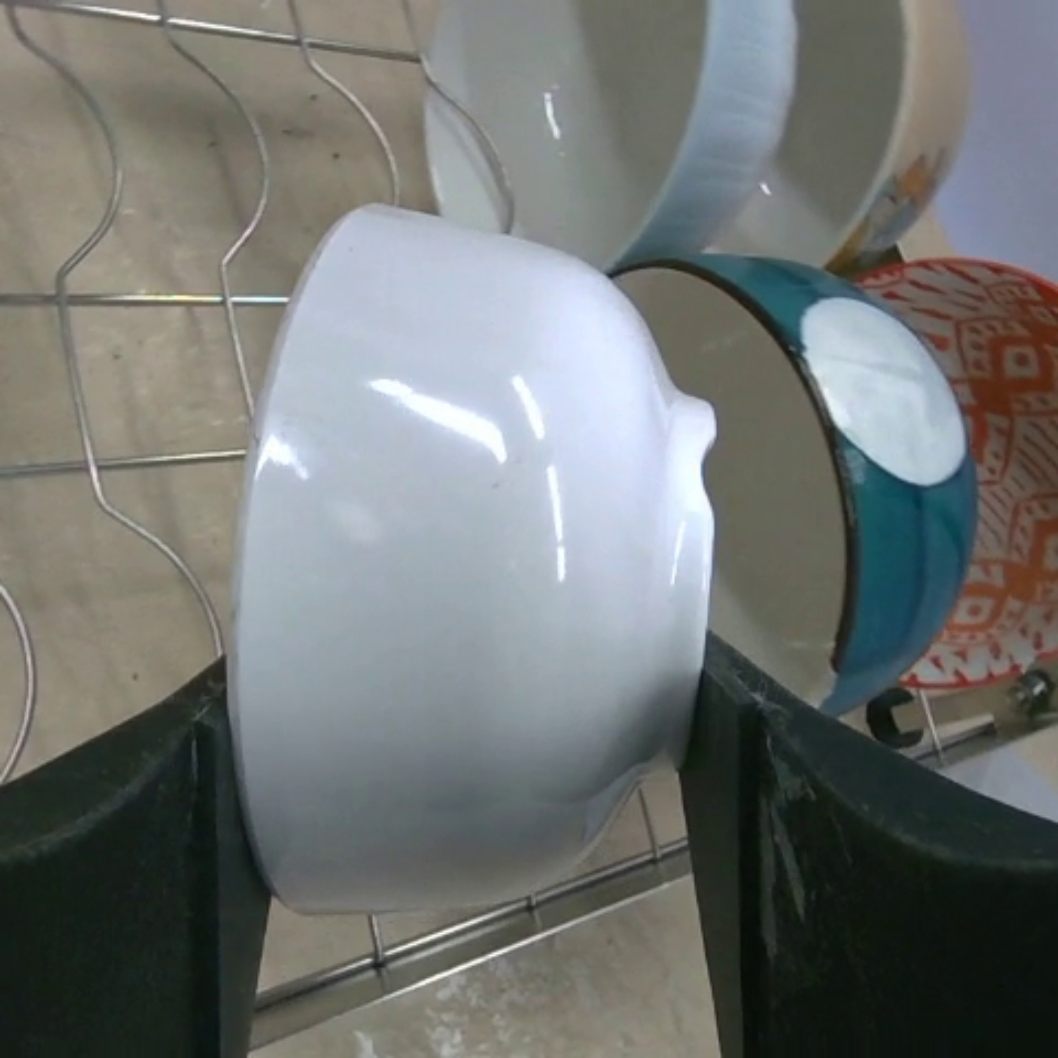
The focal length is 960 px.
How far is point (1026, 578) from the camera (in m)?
0.29
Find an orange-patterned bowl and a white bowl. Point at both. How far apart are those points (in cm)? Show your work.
Orange-patterned bowl: at (1056, 402), depth ≈ 28.0 cm
White bowl: at (472, 541), depth ≈ 10.1 cm
Difference in the image plane ≈ 17.3 cm
Depth difference = 28.0 - 10.1 = 17.9 cm
Distance = √(difference in the image plane² + depth difference²) = √(17.3² + 17.9²) = 24.9 cm
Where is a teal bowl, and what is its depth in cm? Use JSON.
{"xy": [836, 468], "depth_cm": 17.9}
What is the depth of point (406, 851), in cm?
10.9
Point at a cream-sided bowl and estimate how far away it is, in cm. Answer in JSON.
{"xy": [843, 197], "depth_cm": 27.1}
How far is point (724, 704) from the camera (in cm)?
11.1
